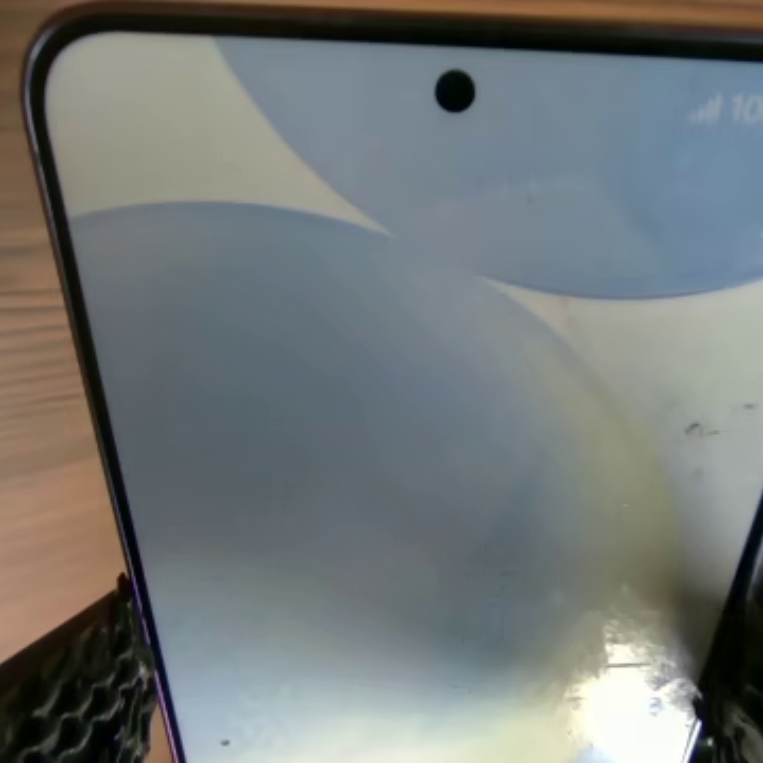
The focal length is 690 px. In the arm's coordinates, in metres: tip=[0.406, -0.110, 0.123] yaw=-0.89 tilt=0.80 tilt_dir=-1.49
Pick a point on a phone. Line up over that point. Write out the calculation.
Phone: pixel (463, 246)
Going straight down, the gripper lands at: (431, 626)
Error right in the picture: about 0.013 m
Error up in the picture: about 0.053 m
Picture right, in the arm's axes = (cos(yaw), sin(yaw)) = (cos(-0.89), sin(-0.89)) = (0.629, -0.777)
Picture up, in the arm's axes = (-sin(yaw), cos(yaw)) = (0.777, 0.629)
Move = error right * picture right + error up * picture up = 0.013 * (0.629, -0.777) + 0.053 * (0.777, 0.629) = (0.049, 0.023) m
Goal = tip + move = (0.406, -0.110) + (0.049, 0.023) = (0.455, -0.087) m
Distance to move = sqrt(0.049^2 + 0.023^2) = 0.054 m
Lined up to begin with (within 0.02 m)? 0.054 >= 0.02, so no
